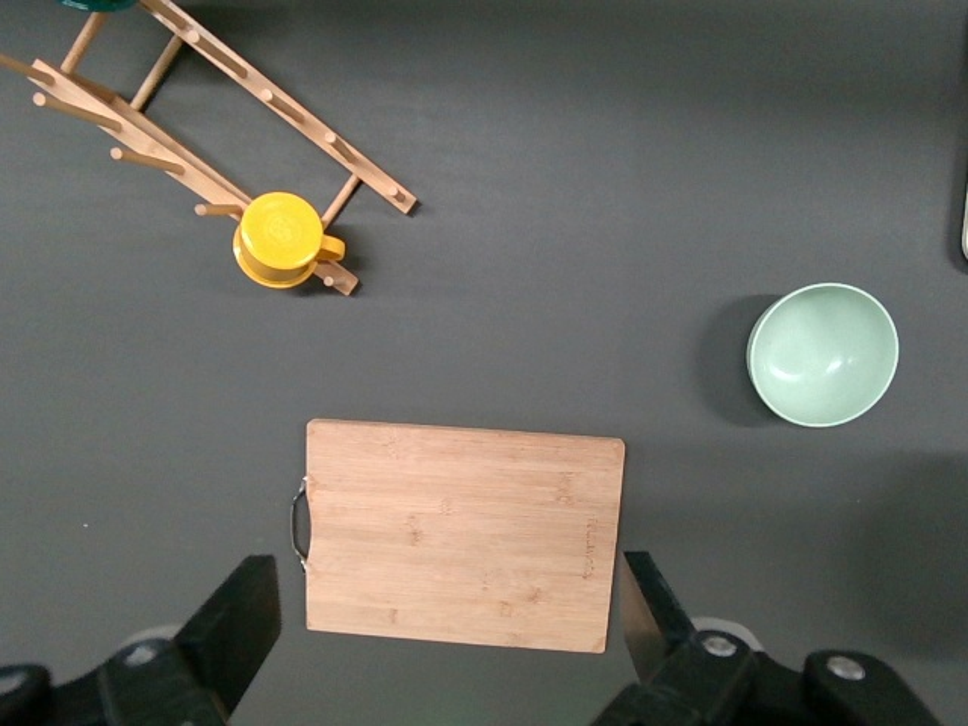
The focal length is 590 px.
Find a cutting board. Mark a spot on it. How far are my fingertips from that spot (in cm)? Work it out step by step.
Where the fingertips would meet: pixel (451, 591), depth ~ 16.4 cm
Cutting board: pixel (459, 536), depth ~ 62.2 cm
Forward = object depth - fingertip depth = 62.2 - 16.4 = 45.8 cm
Right of the fingertips ~ -2.1 cm
Down from the fingertips ~ 11.5 cm
Distance = sqrt(forward**2 + right**2 + down**2) = sqrt(45.8**2 + (-2.1)**2 + 11.5**2) = 47.3 cm
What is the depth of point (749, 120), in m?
0.559
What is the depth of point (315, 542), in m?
0.631
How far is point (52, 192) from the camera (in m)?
0.597
